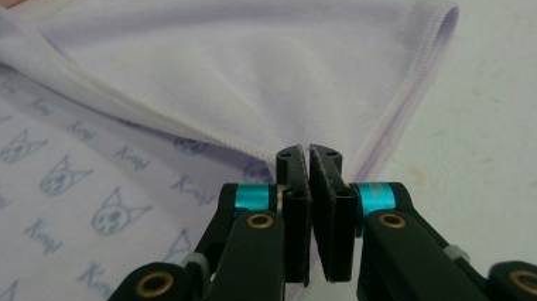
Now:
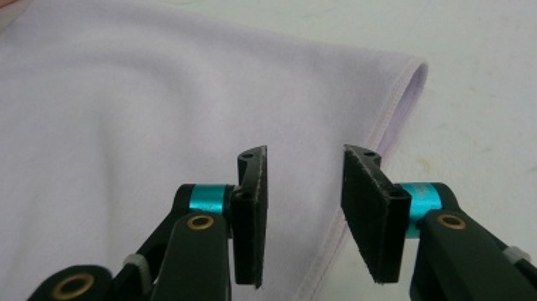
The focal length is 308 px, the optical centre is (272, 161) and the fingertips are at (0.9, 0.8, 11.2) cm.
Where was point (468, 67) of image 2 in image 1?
[473, 68]
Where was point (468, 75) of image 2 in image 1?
[472, 78]
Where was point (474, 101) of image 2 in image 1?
[476, 105]
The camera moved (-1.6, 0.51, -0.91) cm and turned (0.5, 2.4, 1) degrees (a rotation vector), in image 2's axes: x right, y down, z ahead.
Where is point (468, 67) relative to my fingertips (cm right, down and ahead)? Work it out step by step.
Match in image 1: (473, 68)
Lens distortion: small
Corrected for the turn = (473, 68) rotated by (-0.5, -2.4, -1) degrees = (453, 70)
Disparity in x = 453 - 468 = -15 px
Pixels from centre = 453 - 272 = 181 px
Depth = (focal length * move right - pixels from centre * move ahead) / disparity = (308 * (-1.6) - 181 * (-0.91)) / (-15) = (-492.8 - (-164.71)) / (-15) = -328.09 / (-15) = 21.9 cm
Right of the camera: about 14.1 cm
Down from the camera: about -6.8 cm
Offset = (right, down, depth) - fingertips = (14.1, -6.8, 21.9) - (0.9, 0.8, 11.2) = (13.2, -7.6, 10.7) cm
Between the fingers? no
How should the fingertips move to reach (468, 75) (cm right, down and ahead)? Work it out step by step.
Match in image 1: (472, 78)
Lens distortion: small
Corrected for the turn = (472, 78) rotated by (-0.5, -2.4, -1) degrees = (452, 80)
Disparity in x = 452 - 468 = -16 px
Pixels from centre = 452 - 272 = 180 px
Depth = (focal length * move right - pixels from centre * move ahead) / disparity = (308 * (-1.6) - 180 * (-0.91)) / (-16) = (-492.8 - (-163.8)) / (-16) = -329 / (-16) = 20.6 cm
Right of the camera = (x - centre x) * depth / focal length = (468 - 272) * 20.6 / 308 = 13.1 cm
Down from the camera = (y - centre y) * depth / focal length = (75 - 161) * 20.6 / 308 = -5.8 cm
Offset = (right, down, depth) - fingertips = (13.1, -5.8, 20.6) - (0.9, 0.8, 11.2) = (12.2, -6.6, 9.4) cm
Between the fingers? no
